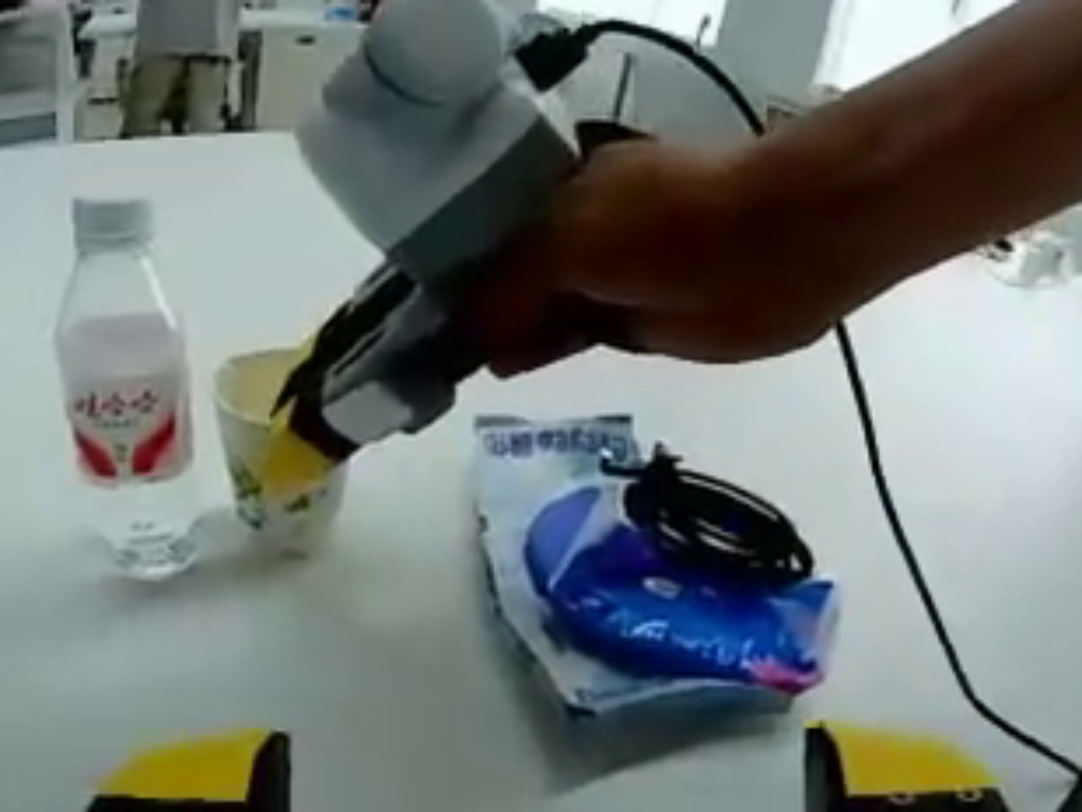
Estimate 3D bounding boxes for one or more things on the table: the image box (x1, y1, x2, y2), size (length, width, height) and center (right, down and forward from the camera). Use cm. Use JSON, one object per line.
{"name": "blue plastic snack bag", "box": [473, 416, 837, 718], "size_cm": [21.9, 14.1, 3.6], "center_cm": [3.8, 7.4, 36.5]}

